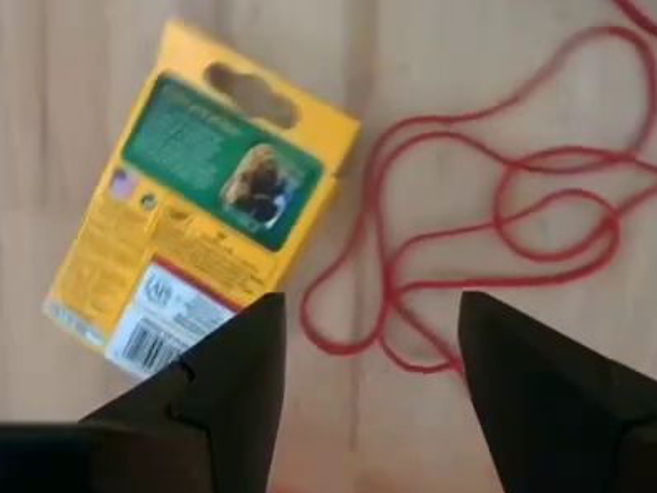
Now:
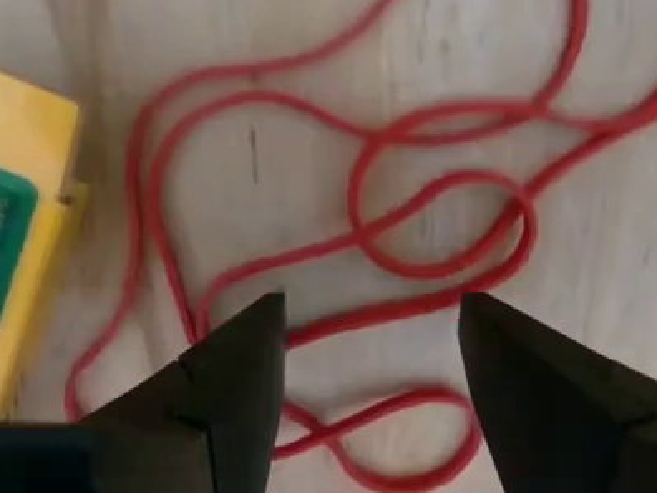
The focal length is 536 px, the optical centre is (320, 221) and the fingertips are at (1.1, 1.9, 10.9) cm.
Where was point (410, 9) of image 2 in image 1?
[543, 92]
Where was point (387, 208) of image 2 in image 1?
[517, 210]
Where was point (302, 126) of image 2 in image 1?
[469, 154]
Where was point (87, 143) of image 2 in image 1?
[353, 148]
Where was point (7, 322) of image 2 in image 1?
[289, 242]
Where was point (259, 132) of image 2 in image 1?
[443, 155]
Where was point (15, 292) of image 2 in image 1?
[298, 225]
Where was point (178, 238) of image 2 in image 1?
[385, 213]
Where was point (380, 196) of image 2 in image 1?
[514, 202]
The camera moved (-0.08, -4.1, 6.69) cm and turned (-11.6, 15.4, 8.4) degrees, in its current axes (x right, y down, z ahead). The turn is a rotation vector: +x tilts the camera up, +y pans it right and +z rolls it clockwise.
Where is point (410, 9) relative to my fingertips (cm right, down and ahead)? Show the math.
Same point in image 1: (543, 92)
Lens distortion: small
Corrected for the turn = (543, 92) rotated by (11.6, -15.4, -8.4) degrees = (369, -39)
Disparity in y = -39 - 9 = -48 px
Pixels from centre = -39 - 221 = -260 px
Depth = (focal length * move down - pixels from centre * move ahead) / disparity = (536 * (-4.1) - (-260) * 6.69) / (-48) = (-2197.6 - (-1739.4)) / (-48) = -458.2 / (-48) = 9.5 cm
Right of the camera = (x - centre x) * depth / focal length = (410 - 320) * 9.5 / 536 = 1.6 cm
Down from the camera = (y - centre y) * depth / focal length = (9 - 221) * 9.5 / 536 = -3.8 cm
Offset = (right, down, depth) - fingertips = (1.6, -3.8, 9.5) - (1.1, 1.9, 10.9) = (0.5, -5.7, -1.4) cm
Between the fingers? no
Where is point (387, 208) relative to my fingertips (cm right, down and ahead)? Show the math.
Same point in image 1: (517, 210)
Lens distortion: small
Corrected for the turn = (517, 210) rotated by (11.6, -15.4, -8.4) degrees = (357, 85)
Disparity in y = 85 - 208 = -123 px
Pixels from centre = 85 - 221 = -136 px
Depth = (focal length * move down - pixels from centre * move ahead) / disparity = (536 * (-4.1) - (-136) * 6.69) / (-123) = (-2197.6 - (-909.84)) / (-123) = -1287.76 / (-123) = 10.5 cm
Right of the camera = (x - centre x) * depth / focal length = (387 - 320) * 10.5 / 536 = 1.3 cm
Down from the camera = (y - centre y) * depth / focal length = (208 - 221) * 10.5 / 536 = -0.3 cm
Offset = (right, down, depth) - fingertips = (1.3, -0.3, 10.5) - (1.1, 1.9, 10.9) = (0.2, -2.2, -0.4) cm
Between the fingers? no
